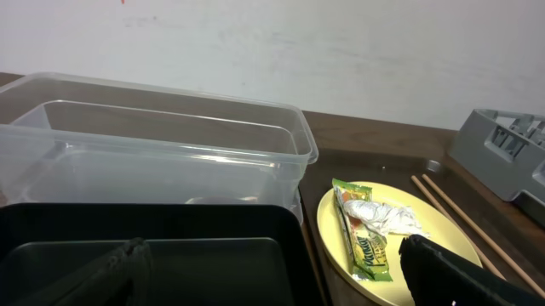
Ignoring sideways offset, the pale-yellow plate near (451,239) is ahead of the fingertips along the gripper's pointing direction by 0.182 m.
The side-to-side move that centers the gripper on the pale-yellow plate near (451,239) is 0.214 m right.
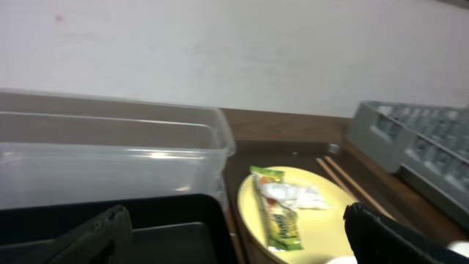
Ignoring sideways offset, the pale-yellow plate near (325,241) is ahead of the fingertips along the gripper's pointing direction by 0.140 m.
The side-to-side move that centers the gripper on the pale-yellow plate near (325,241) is 0.114 m right.
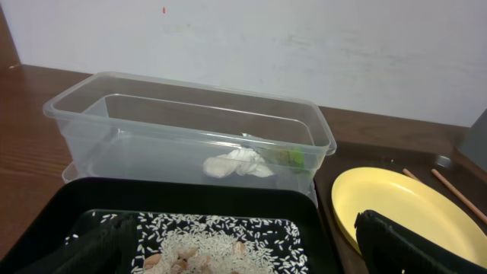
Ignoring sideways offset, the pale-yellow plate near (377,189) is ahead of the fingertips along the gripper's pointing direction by 0.220 m.
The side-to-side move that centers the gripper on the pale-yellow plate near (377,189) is 0.195 m right.
